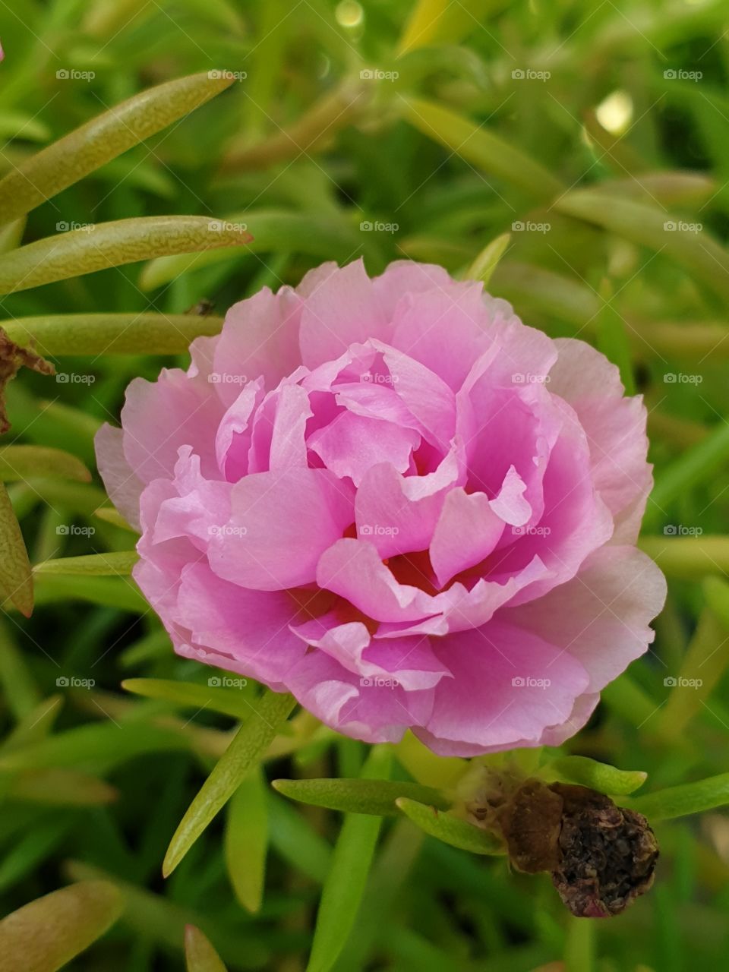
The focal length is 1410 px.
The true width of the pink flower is 0.04 meters.
